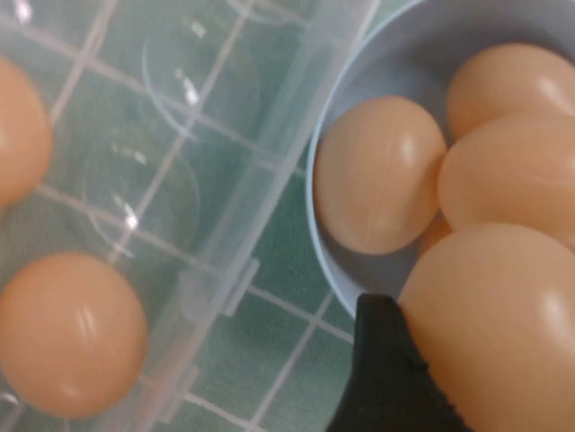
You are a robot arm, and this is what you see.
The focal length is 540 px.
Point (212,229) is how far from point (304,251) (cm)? About 3.4 cm.
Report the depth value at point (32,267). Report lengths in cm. About 15.6 cm.
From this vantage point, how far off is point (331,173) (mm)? About 161 mm.
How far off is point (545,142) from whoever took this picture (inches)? About 5.4 in.
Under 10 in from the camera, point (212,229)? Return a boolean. True
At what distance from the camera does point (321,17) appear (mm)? About 187 mm.
